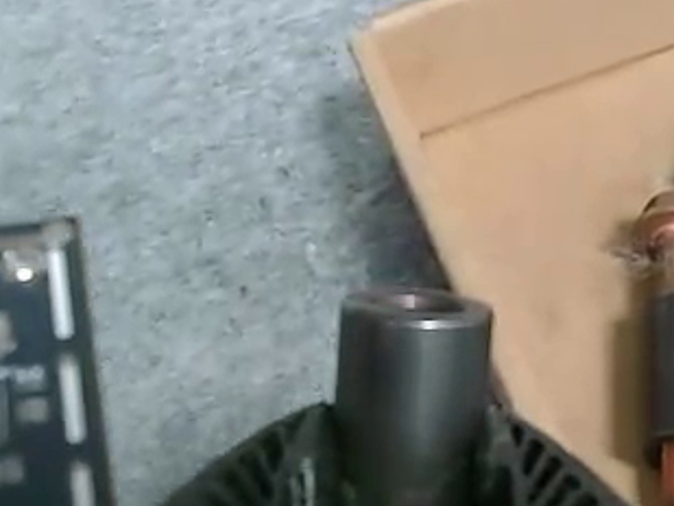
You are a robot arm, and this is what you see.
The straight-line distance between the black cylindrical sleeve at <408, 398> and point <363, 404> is 0.6 cm.
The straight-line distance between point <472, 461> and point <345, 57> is 19.4 cm.
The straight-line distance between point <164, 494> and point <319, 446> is 10.3 cm.
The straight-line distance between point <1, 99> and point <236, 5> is 7.9 cm.
